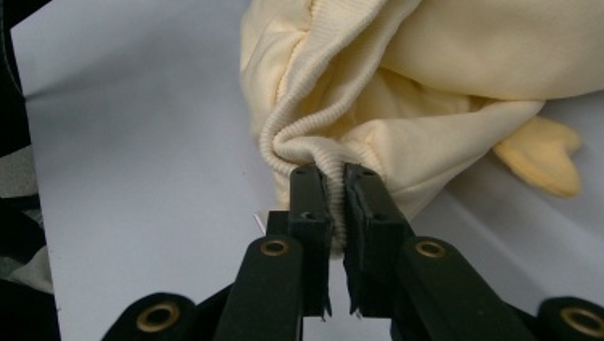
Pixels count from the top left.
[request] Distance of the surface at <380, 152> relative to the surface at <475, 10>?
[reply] Around 7.4 cm.
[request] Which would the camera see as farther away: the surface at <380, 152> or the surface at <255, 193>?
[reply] The surface at <255, 193>.
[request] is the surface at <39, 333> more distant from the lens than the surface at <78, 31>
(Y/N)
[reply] N.
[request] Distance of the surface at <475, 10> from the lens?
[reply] Around 13.6 cm.
